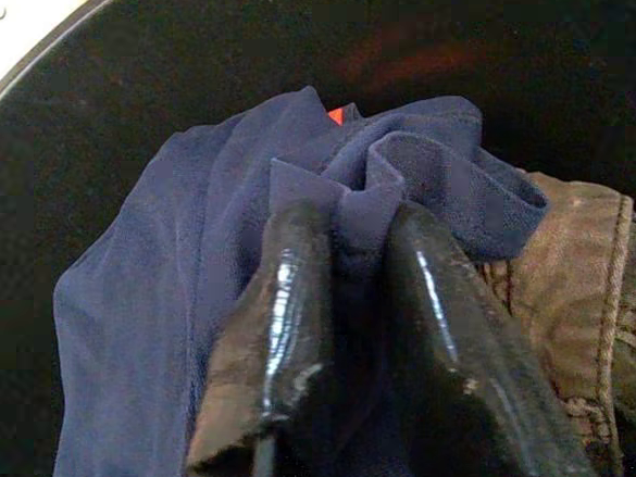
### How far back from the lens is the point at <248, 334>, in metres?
0.061 m

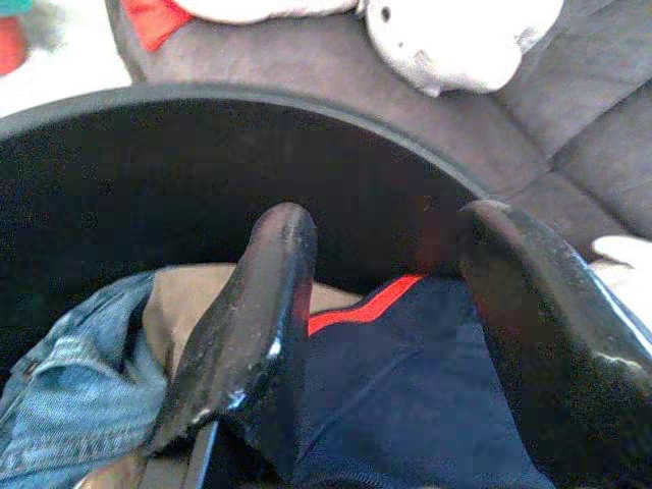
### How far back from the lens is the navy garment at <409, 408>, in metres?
0.145 m

